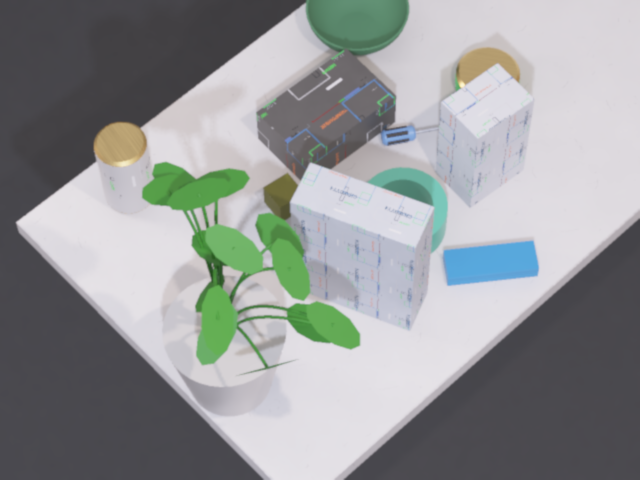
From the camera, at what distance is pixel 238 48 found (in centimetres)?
330.0

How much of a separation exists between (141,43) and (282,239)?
1394 mm

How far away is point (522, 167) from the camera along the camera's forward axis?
2.385 meters

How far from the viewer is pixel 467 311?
2294 millimetres

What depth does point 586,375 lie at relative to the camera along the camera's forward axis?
9.746ft

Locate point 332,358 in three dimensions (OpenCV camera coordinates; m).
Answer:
(0.015, 0.146, 2.264)

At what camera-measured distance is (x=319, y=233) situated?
216.4cm

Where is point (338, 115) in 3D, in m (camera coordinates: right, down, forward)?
(0.024, -0.160, 2.364)

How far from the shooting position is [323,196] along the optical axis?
6.994ft

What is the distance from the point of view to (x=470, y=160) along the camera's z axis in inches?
89.73

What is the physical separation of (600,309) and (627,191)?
2.228ft

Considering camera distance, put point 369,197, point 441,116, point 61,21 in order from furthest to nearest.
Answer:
point 61,21
point 441,116
point 369,197

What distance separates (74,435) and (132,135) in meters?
0.798

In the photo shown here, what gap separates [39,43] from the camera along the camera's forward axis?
3311 millimetres

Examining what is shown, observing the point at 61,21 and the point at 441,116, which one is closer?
the point at 441,116

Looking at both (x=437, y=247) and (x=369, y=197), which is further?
(x=437, y=247)

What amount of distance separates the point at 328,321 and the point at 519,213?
464 millimetres
